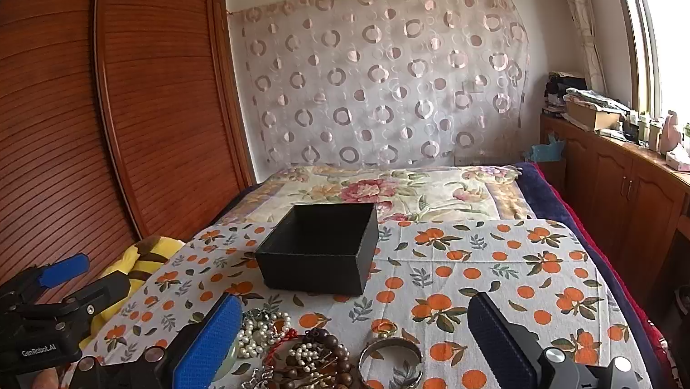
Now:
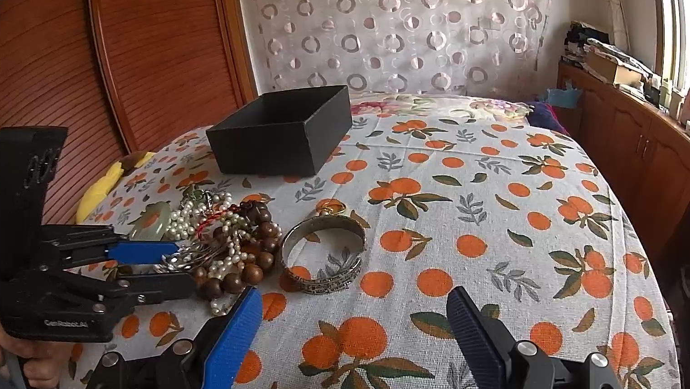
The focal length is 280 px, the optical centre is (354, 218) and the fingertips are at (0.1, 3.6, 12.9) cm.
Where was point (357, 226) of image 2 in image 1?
[411, 344]
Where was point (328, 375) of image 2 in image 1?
out of view
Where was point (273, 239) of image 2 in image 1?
[346, 361]
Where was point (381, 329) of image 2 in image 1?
out of view
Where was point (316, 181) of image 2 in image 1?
[364, 300]
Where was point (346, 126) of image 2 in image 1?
[375, 240]
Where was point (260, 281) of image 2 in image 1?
out of view
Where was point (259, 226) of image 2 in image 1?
[332, 351]
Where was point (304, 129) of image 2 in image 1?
[355, 262]
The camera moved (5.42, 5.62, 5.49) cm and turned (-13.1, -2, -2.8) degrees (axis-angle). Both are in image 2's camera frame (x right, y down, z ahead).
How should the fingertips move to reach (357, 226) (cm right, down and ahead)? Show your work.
Same point in image 1: (411, 344)
Lens distortion: too large to triangulate
Depth ≈ 19.5 cm
Right of the camera = (x - centre x) · depth / focal length = (357 - 354) · 19.5 / 280 = 0.2 cm
Down from the camera = (y - centre y) · depth / focal length = (226 - 218) · 19.5 / 280 = 0.6 cm
Offset = (right, down, depth) - fingertips = (0.2, 0.6, 19.5) - (0.1, 3.6, 12.9) = (0.1, -3.0, 6.6) cm
Would the fingertips close on that exact spot? no
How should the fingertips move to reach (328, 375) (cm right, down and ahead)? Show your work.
Same point in image 1: out of view, so can't triangulate
Depth ≈ 12.3 cm
Right of the camera ≈ -1.3 cm
Down from the camera ≈ 7.8 cm
Offset = (right, down, depth) - fingertips = (-1.3, 7.8, 12.3) - (0.1, 3.6, 12.9) = (-1.4, 4.2, -0.6) cm
Would the fingertips close on that exact spot? no
